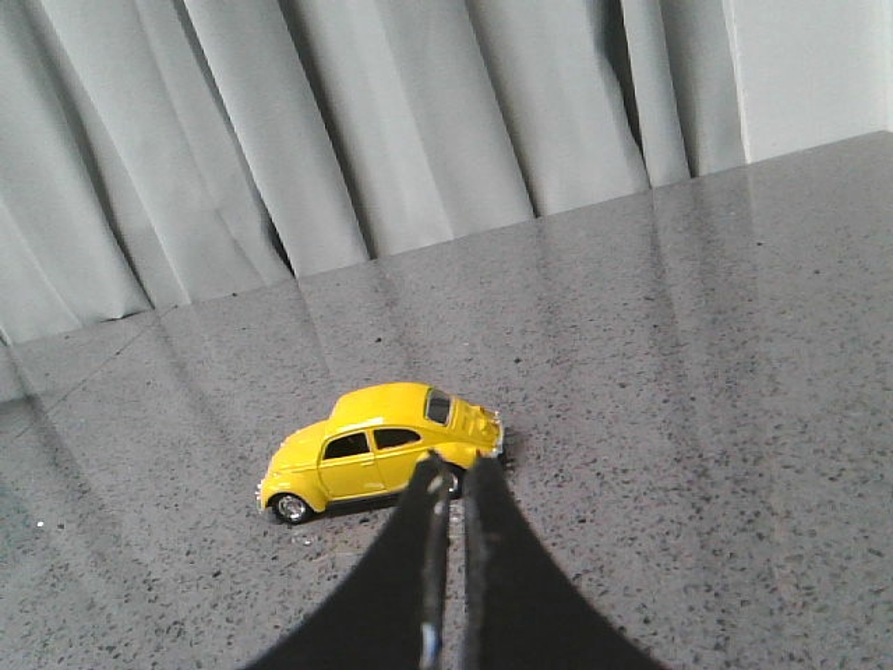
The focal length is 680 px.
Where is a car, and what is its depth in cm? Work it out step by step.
Pixel: (360, 454)
Endpoints: (268, 466), (501, 425)
Span in pixels = sqrt((501 - 268)^2 + (466 - 425)^2) = 237 px
Actual span ≈ 10.4 cm
Distance from the camera = focal length * actual span / span in pixels = 680 * 10.4 / 237 = 29.8 cm
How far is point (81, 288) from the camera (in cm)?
71.6
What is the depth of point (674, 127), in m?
0.610
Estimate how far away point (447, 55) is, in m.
0.589
